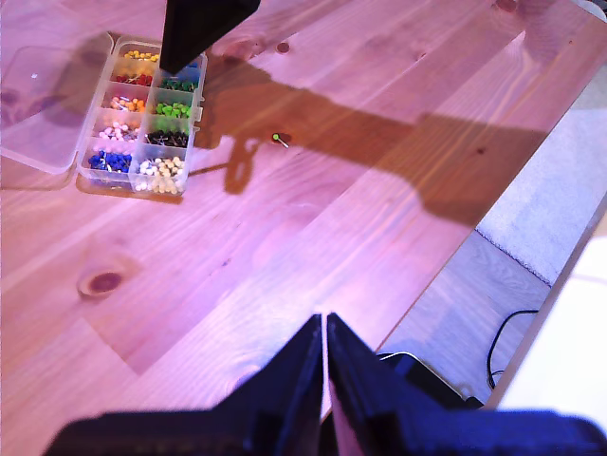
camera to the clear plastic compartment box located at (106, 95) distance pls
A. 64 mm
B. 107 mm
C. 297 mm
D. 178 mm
C. 297 mm
